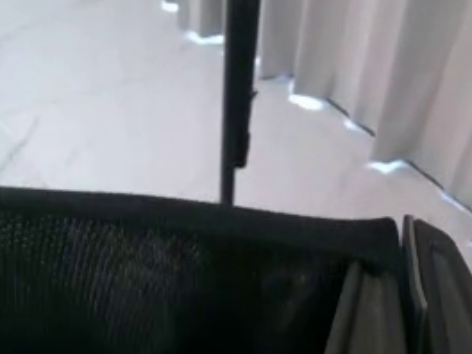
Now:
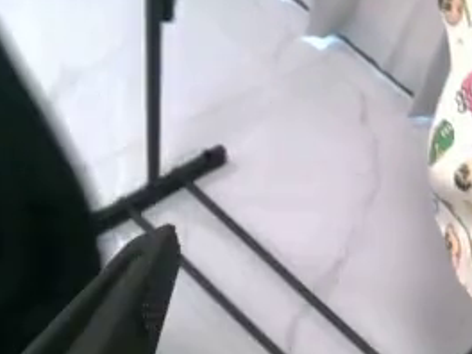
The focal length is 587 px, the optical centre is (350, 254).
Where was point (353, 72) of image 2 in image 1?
[419, 197]
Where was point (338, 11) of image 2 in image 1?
[404, 138]
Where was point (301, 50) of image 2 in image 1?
[367, 176]
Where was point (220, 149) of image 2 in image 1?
hidden
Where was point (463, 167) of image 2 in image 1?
out of view
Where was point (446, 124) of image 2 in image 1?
out of view
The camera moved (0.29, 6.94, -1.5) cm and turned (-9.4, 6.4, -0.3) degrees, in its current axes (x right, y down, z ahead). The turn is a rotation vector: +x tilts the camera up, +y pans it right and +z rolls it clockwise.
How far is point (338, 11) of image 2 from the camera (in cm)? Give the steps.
In image 1: (404, 138)
Lens distortion: small
With the camera's turn undone = (404, 138) rotated by (9.4, -6.4, 0.3) degrees = (340, 34)
Shift in y = 34 - 11 = 23 px
Pixels from centre = 34 - 254 = -220 px
Depth = (focal length * move down - pixels from centre * move ahead) / shift = (587 * 6.94 - (-220) * (-1.5)) / 23 = (4073.78 - 330) / 23 = 3743.78 / 23 = 162.8 cm
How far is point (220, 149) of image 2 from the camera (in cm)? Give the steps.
In image 1: hidden, so can't triangulate
Estimated depth: about 132.6 cm
